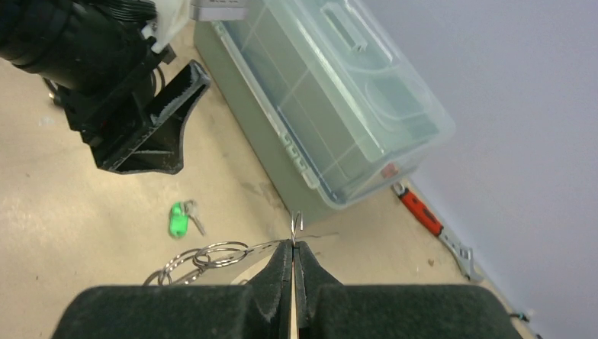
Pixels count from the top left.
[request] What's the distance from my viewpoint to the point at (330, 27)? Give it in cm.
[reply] 43 cm
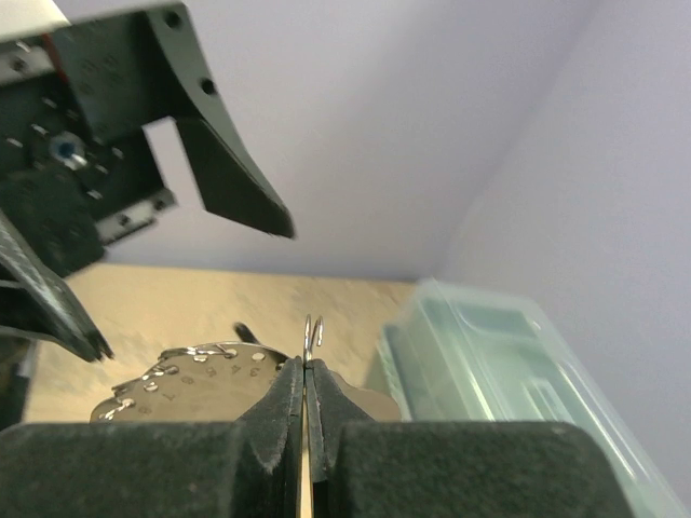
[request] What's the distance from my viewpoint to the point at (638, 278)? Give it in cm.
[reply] 67 cm
